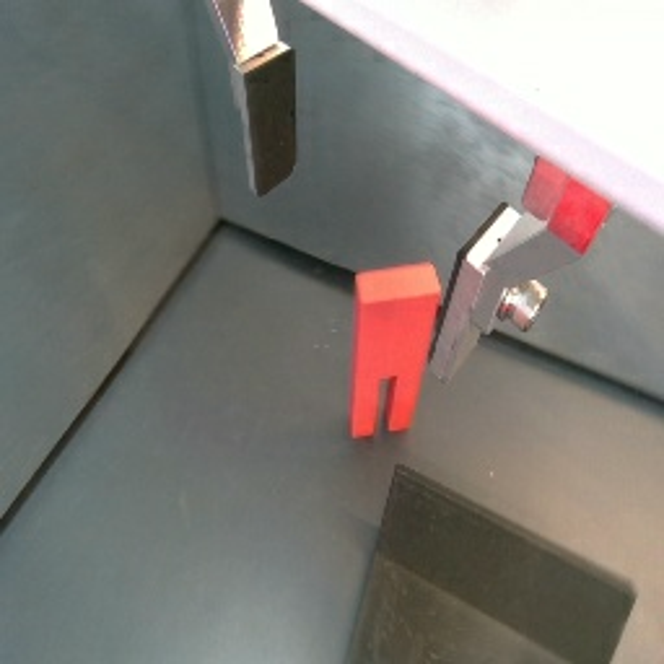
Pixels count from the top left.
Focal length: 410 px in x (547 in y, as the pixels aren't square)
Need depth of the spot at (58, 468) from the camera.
26 centimeters

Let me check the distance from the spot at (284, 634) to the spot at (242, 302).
19 centimeters

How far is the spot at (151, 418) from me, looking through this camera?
28 centimeters

